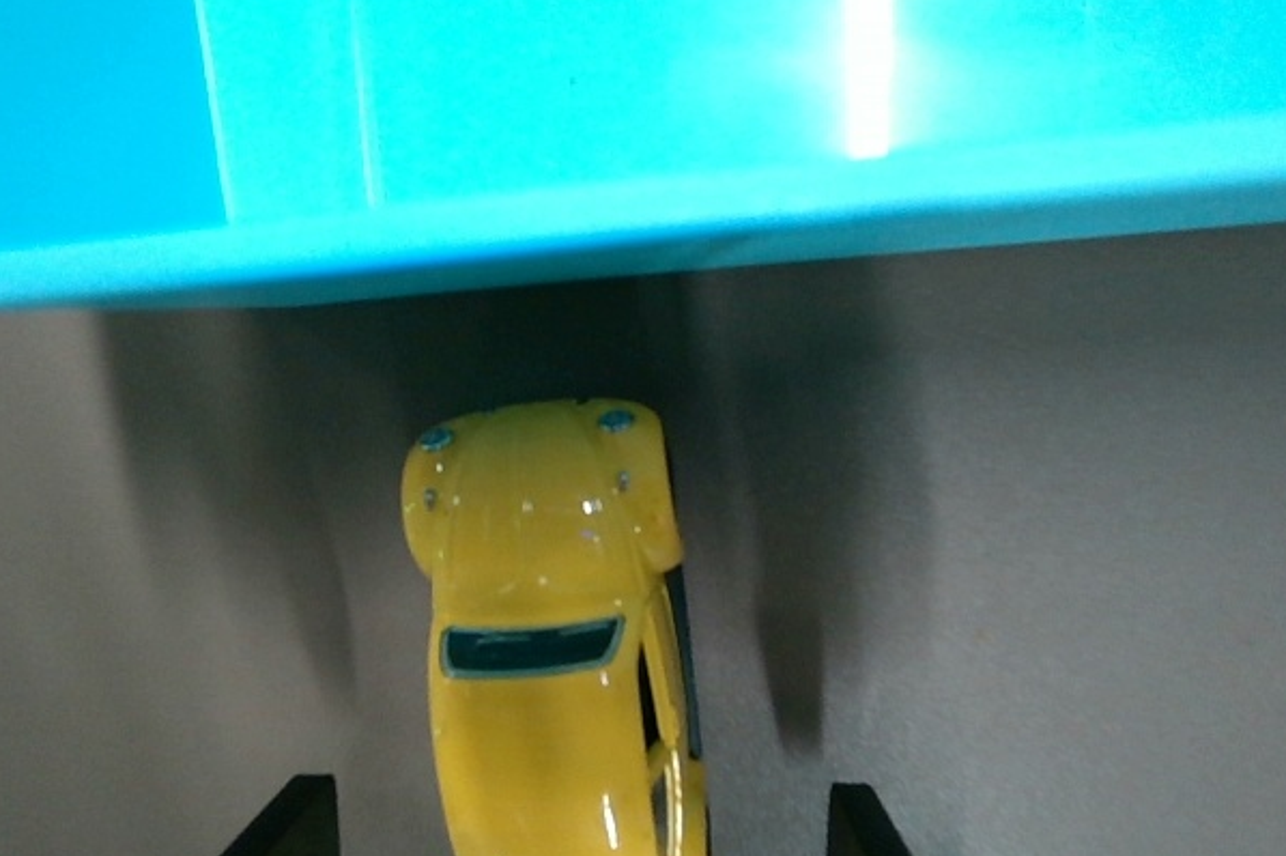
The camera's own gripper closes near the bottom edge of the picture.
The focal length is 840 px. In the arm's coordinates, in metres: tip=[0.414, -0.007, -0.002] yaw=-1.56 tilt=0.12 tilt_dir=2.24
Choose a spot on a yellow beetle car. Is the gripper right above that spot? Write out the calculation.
Yellow beetle car: at (536, 506)
Spot straight below the gripper: (584, 829)
Error right in the picture ≈ -0.003 m
Error up in the picture ≈ 0.067 m
Picture right, in the arm's axes = (cos(yaw), sin(yaw)) = (cos(-1.56), sin(-1.56)) = (0.011, -1.000)
Picture up, in the arm's axes = (-sin(yaw), cos(yaw)) = (1.000, 0.011)
Move = error right × picture right + error up × picture up = -0.003 × (0.011, -1.000) + 0.067 × (1.000, 0.011) = (0.067, 0.004) m
New position = tip + move = (0.414, -0.007) + (0.067, 0.004) = (0.481, -0.003) m
Distance to move = √(0.067² + 0.004²) = 0.067 m
Lined up (within 0.02 m)? 0.067 ≥ 0.02, so no
